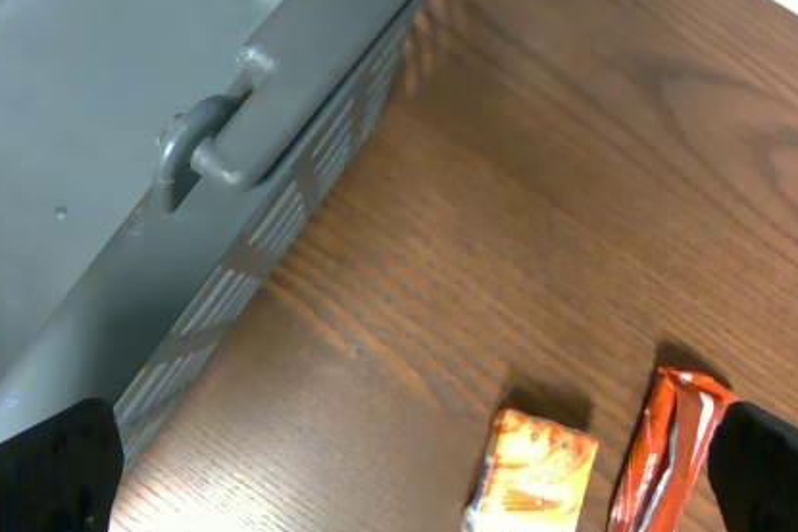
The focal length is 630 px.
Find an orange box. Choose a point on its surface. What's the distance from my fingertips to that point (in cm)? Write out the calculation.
Where the fingertips would meet: at (405, 437), depth ≈ 9.5 cm
Orange box: at (523, 511), depth ≈ 32.2 cm
Forward = object depth - fingertip depth = 32.2 - 9.5 = 22.7 cm
Right of the fingertips ≈ 5.9 cm
Down from the fingertips ≈ 11.9 cm
Total distance = sqrt(forward^2 + right^2 + down^2) = sqrt(22.7^2 + 5.9^2 + 11.9^2) = 26.3 cm
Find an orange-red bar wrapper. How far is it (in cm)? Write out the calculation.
Pixel: (689, 400)
Edge pixels: (629, 458), (694, 481)
Span in pixels = sqrt((694 - 629)^2 + (481 - 458)^2) = 69 px
True span ≈ 3.7 cm
Distance = focal length * true span / span in pixels = 630 * 3.7 / 69 = 33.8 cm
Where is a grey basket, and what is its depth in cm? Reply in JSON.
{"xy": [31, 4], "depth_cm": 38.6}
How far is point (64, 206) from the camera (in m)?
0.362
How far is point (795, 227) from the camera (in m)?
0.395
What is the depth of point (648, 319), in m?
0.378
